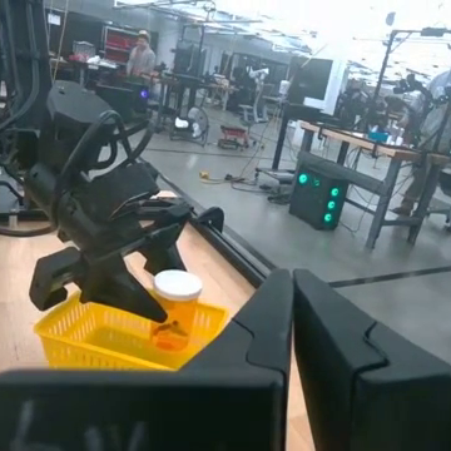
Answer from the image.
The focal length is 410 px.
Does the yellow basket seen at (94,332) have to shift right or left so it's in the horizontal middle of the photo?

right

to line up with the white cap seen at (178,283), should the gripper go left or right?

left

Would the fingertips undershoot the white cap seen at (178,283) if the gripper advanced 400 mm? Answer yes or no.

no

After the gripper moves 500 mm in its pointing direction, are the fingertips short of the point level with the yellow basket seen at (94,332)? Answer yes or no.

no

